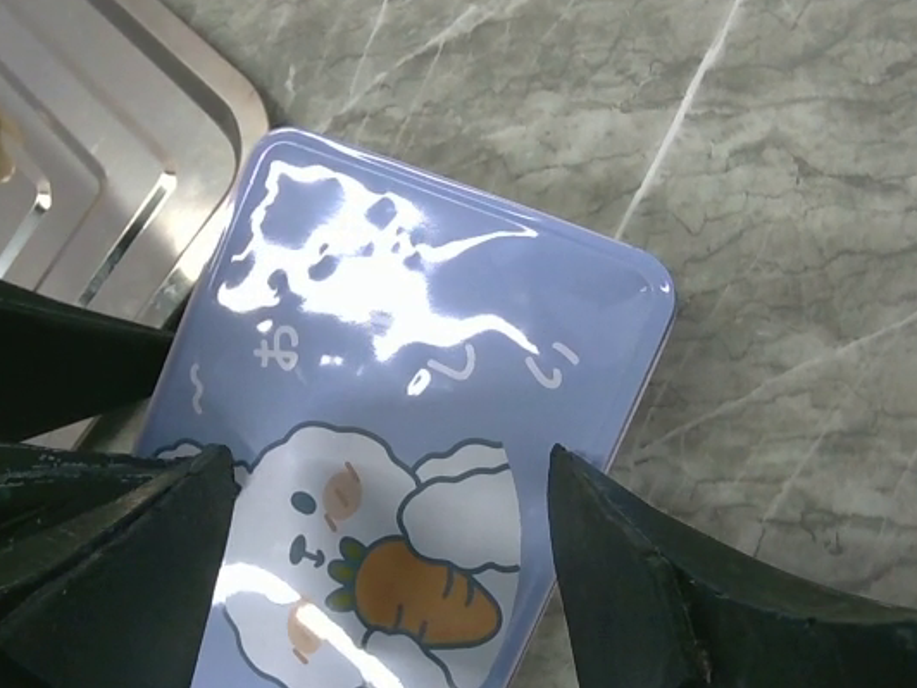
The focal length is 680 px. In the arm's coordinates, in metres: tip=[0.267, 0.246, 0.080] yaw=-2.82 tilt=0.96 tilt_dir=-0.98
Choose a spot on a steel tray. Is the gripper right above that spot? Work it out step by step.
Steel tray: at (106, 80)
Where the gripper would land: (414, 463)
Offset right in the picture ≈ -0.148 m
Offset up in the picture ≈ 0.143 m
Picture right, in the arm's axes = (cos(yaw), sin(yaw)) = (cos(-2.82), sin(-2.82)) = (-0.949, -0.316)
Picture up, in the arm's axes = (-sin(yaw), cos(yaw)) = (0.316, -0.949)
Move = offset right × picture right + offset up × picture up = -0.148 × (-0.949, -0.316) + 0.143 × (0.316, -0.949) = (0.186, -0.089) m
Target = tip + move = (0.267, 0.246) + (0.186, -0.089) = (0.453, 0.157) m
Length of the move = √(0.186² + (-0.089)²) = 0.206 m
Lined up (within 0.02 m)? 0.206 ≥ 0.02, so no
